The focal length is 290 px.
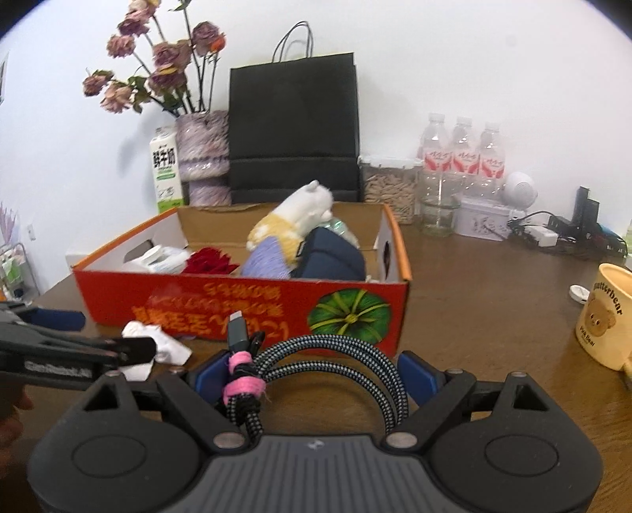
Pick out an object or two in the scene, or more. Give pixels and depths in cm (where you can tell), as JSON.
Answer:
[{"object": "yellow mug", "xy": [608, 316]}, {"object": "coiled braided cable", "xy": [316, 363]}, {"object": "counter", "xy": [493, 292], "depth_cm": 30.9}]

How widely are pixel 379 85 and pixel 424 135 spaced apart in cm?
14.4

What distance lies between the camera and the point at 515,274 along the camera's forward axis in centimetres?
35.2

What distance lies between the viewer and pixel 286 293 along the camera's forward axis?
20.2 cm

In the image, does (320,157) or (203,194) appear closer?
(320,157)

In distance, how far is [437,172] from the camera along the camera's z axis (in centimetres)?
49.3

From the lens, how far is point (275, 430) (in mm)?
170

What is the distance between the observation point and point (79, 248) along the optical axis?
0.914 metres

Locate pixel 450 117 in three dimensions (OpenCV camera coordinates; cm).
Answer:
(28.0, -35.2, 49.8)

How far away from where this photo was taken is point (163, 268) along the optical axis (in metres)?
0.297

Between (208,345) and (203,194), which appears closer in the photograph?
(208,345)

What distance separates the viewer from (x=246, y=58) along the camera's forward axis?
20.14 inches

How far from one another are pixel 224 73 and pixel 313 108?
290mm

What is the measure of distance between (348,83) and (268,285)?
16.45 inches

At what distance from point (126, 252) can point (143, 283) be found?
14.7 cm

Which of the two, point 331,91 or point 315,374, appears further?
point 331,91

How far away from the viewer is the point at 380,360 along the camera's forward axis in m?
0.137

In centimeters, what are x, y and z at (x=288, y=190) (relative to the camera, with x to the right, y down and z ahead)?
(-5.4, -18.0, 53.9)
